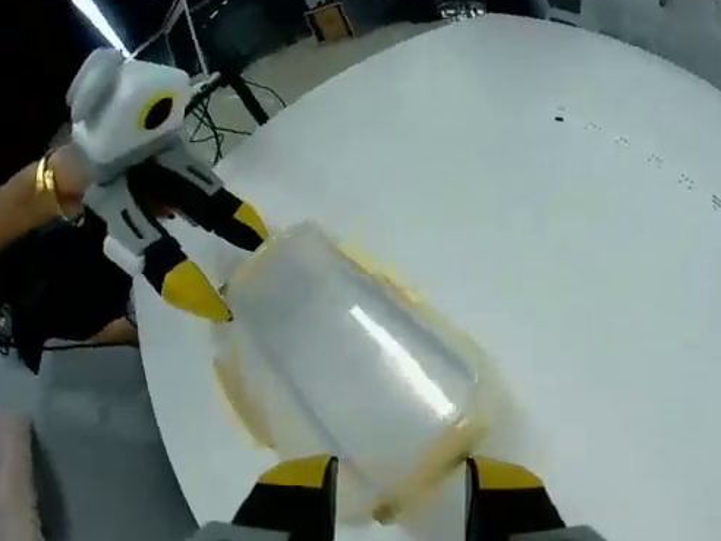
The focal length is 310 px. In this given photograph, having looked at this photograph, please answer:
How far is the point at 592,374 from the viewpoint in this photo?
0.146 metres

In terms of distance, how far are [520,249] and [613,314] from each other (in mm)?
86

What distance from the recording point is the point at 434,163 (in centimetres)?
30.0

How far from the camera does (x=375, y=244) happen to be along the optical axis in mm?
270

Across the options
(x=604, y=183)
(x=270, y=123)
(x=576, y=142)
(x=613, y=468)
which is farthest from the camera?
(x=270, y=123)

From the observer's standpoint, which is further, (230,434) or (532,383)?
(230,434)

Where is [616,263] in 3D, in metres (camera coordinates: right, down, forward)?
(0.190, -0.013, 0.174)

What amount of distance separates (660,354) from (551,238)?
12.4 centimetres

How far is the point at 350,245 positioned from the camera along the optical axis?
281 mm

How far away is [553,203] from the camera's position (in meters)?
0.223

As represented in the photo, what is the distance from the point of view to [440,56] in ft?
1.567

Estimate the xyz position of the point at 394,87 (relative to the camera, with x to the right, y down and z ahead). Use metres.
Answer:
(0.047, -0.305, 0.443)

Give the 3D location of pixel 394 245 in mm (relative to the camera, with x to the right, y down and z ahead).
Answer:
(29, -21, 261)

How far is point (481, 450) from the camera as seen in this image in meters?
0.153

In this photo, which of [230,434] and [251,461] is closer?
[251,461]

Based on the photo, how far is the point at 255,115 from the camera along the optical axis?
764 mm

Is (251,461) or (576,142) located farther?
(576,142)

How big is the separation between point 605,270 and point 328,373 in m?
0.209

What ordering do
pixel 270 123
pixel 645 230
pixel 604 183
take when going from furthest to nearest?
1. pixel 270 123
2. pixel 604 183
3. pixel 645 230

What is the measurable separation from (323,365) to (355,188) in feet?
0.674

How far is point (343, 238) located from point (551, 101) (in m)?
0.319

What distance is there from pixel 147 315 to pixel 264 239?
0.325 metres

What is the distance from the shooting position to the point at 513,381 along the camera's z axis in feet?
0.550
